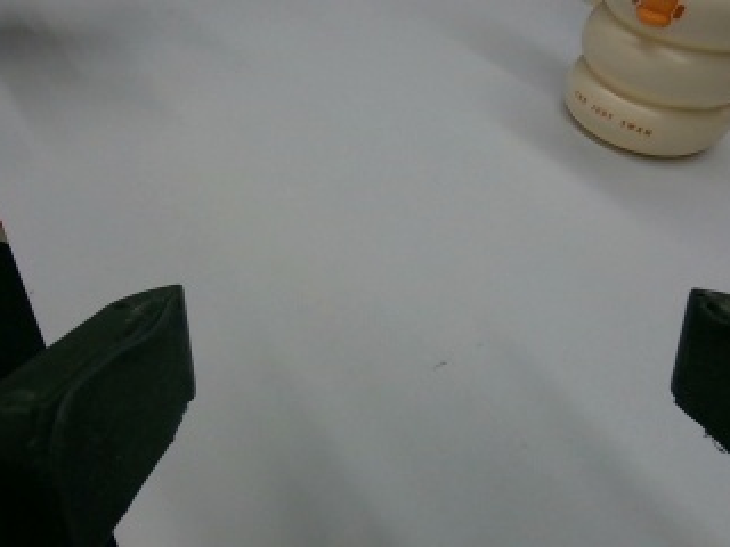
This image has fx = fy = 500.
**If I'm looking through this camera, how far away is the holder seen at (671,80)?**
253 mm

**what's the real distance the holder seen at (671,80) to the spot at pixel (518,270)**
137 mm

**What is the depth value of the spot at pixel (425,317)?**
209 mm

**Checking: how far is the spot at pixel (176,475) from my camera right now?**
163 mm

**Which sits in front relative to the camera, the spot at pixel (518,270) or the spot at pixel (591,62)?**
The spot at pixel (518,270)

